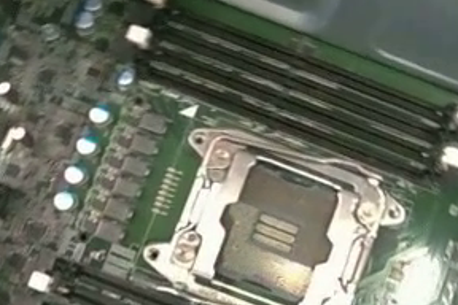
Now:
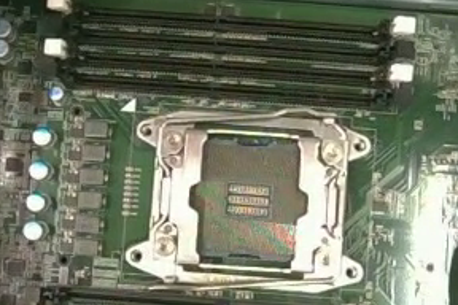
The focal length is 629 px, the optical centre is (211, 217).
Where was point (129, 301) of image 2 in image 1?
[134, 294]
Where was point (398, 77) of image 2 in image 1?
[449, 160]
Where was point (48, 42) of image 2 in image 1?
[133, 28]
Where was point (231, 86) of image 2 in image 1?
[290, 121]
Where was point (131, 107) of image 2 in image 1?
[190, 112]
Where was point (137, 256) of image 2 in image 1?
[154, 255]
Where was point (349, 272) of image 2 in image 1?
out of view
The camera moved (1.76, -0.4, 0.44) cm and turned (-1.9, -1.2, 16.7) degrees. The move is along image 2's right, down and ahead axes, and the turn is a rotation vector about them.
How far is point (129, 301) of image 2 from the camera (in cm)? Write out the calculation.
In image 1: (134, 294)
Lens distortion: small
Without the rotation = (134, 294) rotated by (1.9, 1.2, -16.7) degrees = (170, 290)
Parallax in x = 170 - 129 = 41 px
Pixels from centre = 170 - 211 = -41 px
Depth = (focal length * move right - pixels from centre * move ahead) / parallax = (629 * 1.76 - (-41) * 0.44) / 41 = (1107.04 - (-18.04)) / 41 = 1125.08 / 41 = 27.4 cm
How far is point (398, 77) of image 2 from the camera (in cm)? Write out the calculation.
In image 1: (449, 160)
Lens distortion: small
Without the rotation = (449, 160) rotated by (1.9, 1.2, -16.7) degrees = (435, 70)
Parallax in x = 435 - 398 = 37 px
Pixels from centre = 435 - 211 = 224 px
Depth = (focal length * move right - pixels from centre * move ahead) / parallax = (629 * 1.76 - 224 * 0.44) / 37 = (1107.04 - 98.56) / 37 = 1008.48 / 37 = 27.3 cm
